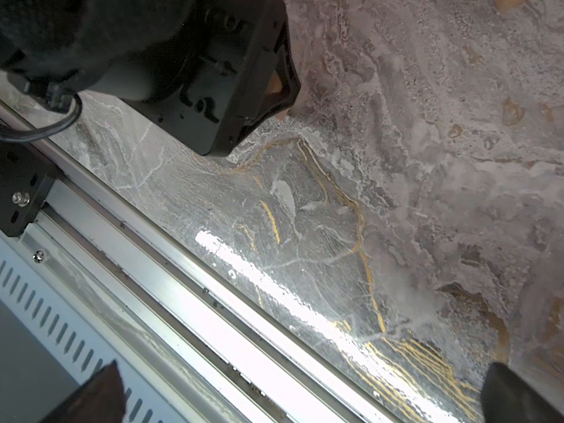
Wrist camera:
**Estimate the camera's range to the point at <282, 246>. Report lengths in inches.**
I'd say 10.3 inches.

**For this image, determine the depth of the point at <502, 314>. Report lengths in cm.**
Depth: 21.5 centimetres.

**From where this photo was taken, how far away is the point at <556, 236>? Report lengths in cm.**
Depth: 20.7 centimetres.

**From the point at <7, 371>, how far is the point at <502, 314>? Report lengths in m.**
Straight line: 0.389 metres.

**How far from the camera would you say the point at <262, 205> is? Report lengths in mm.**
The point at <262, 205> sits about 268 millimetres away.

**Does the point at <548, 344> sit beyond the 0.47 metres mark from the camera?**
No

